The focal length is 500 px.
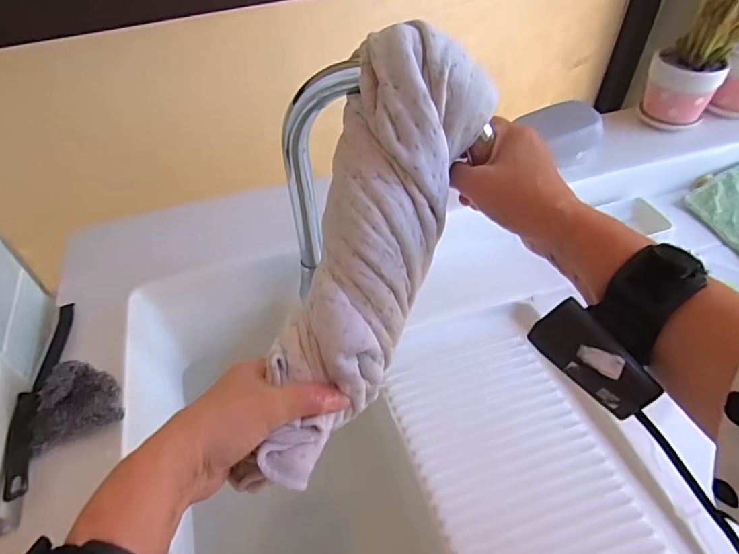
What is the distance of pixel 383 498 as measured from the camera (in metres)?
0.558

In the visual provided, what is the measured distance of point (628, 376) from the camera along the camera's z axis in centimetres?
27.6

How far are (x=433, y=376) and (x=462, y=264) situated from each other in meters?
0.134

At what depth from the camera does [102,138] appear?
2.461 ft

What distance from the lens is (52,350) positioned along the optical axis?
52.5 centimetres

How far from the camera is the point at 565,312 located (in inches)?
11.70

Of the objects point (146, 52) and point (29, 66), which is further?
point (146, 52)

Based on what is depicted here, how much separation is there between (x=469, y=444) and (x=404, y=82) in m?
0.395

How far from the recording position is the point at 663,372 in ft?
0.919

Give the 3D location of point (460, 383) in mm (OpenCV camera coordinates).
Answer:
(103, 121, 570)

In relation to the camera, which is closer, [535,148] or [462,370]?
[535,148]

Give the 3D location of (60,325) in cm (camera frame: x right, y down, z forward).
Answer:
(-34.6, 5.5, 55.2)

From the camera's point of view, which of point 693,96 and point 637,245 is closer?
point 637,245

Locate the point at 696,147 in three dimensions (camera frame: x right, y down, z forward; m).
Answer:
(0.500, -0.198, 0.776)

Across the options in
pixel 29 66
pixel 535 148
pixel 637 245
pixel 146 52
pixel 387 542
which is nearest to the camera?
pixel 637 245

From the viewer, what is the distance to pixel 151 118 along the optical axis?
2.538 ft

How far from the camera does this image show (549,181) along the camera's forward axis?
330mm

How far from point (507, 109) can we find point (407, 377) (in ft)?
1.871

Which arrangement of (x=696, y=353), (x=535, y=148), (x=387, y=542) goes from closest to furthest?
(x=696, y=353), (x=535, y=148), (x=387, y=542)

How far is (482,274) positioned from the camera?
0.577 metres

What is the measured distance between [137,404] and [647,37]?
94.6cm

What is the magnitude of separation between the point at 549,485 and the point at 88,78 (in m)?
0.791

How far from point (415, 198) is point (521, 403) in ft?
1.047
